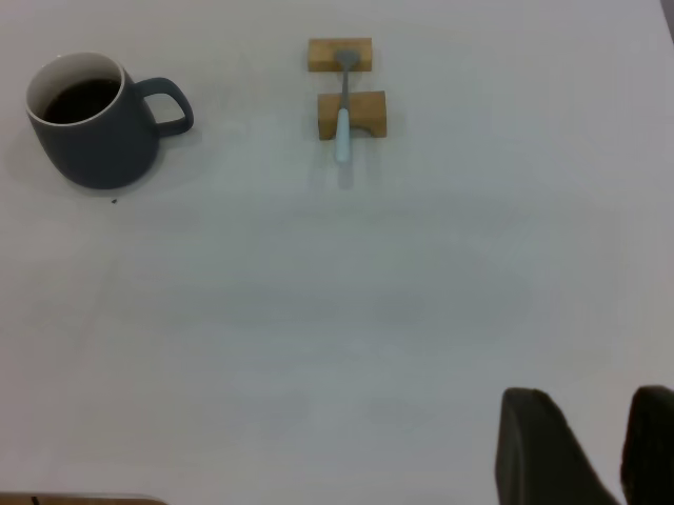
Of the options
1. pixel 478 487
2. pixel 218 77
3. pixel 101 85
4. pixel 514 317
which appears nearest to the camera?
pixel 478 487

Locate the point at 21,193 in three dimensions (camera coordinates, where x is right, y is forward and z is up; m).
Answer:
(-0.271, 0.564, 0.057)

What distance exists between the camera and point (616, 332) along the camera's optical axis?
19.05 inches

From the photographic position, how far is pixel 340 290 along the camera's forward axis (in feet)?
1.667

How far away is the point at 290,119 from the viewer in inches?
23.42

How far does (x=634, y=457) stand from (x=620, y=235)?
17.30 inches

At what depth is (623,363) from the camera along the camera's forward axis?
0.472 m

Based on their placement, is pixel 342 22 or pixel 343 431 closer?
pixel 343 431

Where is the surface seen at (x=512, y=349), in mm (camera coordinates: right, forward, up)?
(135, 480, -68)

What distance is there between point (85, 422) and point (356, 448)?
0.195 metres

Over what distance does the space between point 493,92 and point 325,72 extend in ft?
0.523

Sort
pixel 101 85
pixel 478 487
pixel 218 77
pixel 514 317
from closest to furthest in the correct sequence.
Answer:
pixel 478 487
pixel 514 317
pixel 101 85
pixel 218 77

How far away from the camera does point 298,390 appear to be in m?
0.471

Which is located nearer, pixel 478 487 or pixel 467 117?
pixel 478 487

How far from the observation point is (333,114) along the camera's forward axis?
0.561 metres

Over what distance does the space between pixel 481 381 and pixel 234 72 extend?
1.225ft

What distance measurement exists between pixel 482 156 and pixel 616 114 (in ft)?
0.430

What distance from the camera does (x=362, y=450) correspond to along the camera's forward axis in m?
0.449

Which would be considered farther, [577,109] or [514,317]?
[577,109]

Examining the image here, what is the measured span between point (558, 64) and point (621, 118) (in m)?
0.081

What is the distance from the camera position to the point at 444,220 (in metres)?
0.536

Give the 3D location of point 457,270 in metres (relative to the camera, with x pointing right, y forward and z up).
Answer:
(0.101, 0.513, -0.010)

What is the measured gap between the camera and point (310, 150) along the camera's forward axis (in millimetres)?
577
